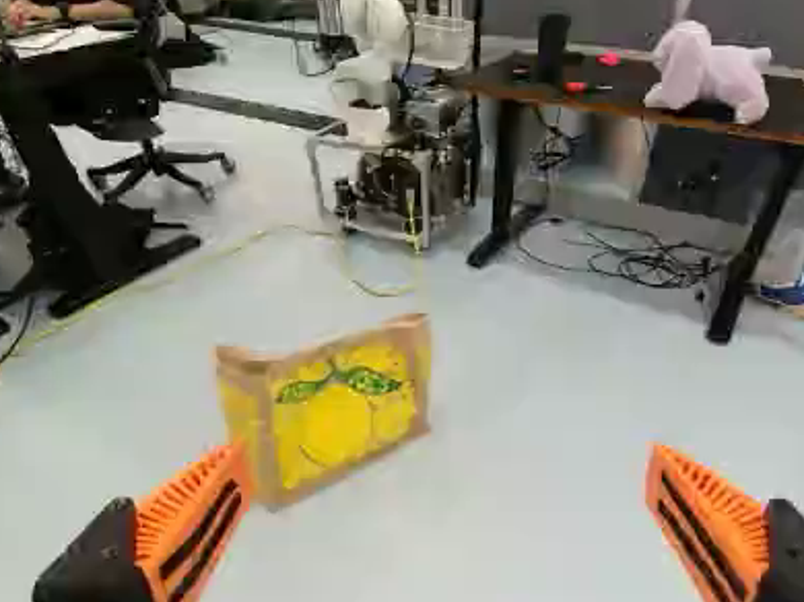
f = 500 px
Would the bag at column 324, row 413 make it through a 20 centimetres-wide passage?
nope
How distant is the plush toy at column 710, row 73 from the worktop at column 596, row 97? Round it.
28 centimetres
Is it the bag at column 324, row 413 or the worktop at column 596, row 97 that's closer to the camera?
the bag
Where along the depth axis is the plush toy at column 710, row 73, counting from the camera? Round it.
121 centimetres
